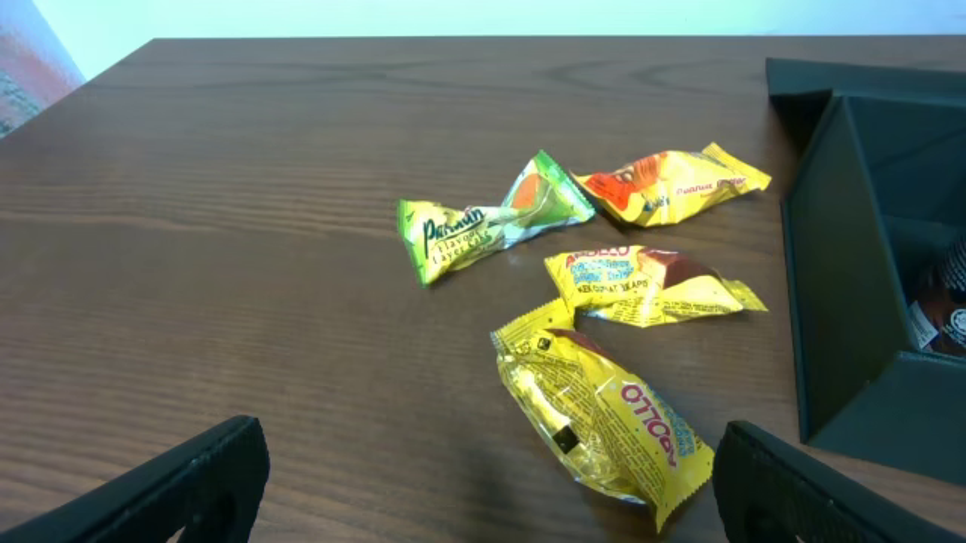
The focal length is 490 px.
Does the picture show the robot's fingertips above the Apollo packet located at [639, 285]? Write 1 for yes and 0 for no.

0

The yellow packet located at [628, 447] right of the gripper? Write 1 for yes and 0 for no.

1

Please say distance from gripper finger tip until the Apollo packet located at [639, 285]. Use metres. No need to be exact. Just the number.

0.19

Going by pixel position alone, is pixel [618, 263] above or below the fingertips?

above

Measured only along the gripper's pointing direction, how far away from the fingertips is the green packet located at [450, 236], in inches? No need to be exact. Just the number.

8

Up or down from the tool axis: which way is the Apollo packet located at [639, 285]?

down

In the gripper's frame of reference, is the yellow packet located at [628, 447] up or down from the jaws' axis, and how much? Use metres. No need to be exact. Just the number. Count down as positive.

0.08

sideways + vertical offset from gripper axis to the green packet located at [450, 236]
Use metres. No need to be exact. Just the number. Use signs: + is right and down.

[-0.02, 0.04]

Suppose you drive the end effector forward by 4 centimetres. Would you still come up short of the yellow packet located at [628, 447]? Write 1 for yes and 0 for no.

1

